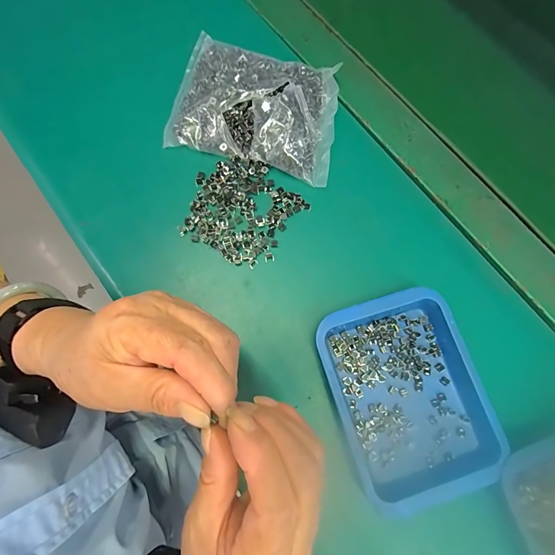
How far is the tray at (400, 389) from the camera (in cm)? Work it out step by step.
Edge pixels: (374, 299), (448, 500)
Real size ≈ 17.7 cm
Size in pixels = √((448 - 374)² + (500 - 299)²) = 214 px
Focal length ≈ 340 px
Distance from the camera = focal length · real size / size in pixels = 340 · 17.7 / 214 = 28.1 cm
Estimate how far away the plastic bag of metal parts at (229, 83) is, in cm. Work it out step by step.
Edge pixels: (175, 98), (333, 134)
Real size ≈ 16.3 cm
Size in pixels = √((333 - 175)² + (134 - 98)²) = 162 px
Distance from the camera = focal length · real size / size in pixels = 340 · 16.3 / 162 = 34.2 cm
